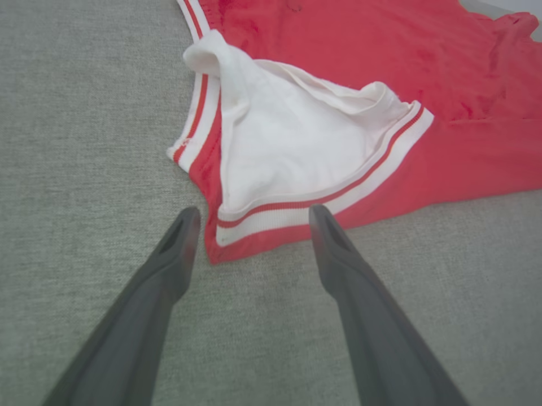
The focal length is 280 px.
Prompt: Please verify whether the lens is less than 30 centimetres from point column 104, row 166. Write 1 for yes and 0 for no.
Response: 1

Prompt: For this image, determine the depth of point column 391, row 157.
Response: Roughly 16.5 centimetres.

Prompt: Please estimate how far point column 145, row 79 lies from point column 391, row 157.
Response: 15.6 centimetres or so.

